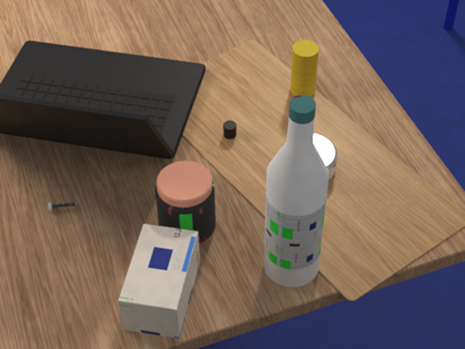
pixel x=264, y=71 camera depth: 4.8ft
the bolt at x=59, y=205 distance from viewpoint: 4.1ft
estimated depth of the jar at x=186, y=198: 3.7ft
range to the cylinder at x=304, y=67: 4.5ft
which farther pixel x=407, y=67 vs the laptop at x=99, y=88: pixel x=407, y=67
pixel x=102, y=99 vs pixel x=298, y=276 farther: pixel x=102, y=99
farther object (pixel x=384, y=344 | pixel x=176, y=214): pixel x=384, y=344
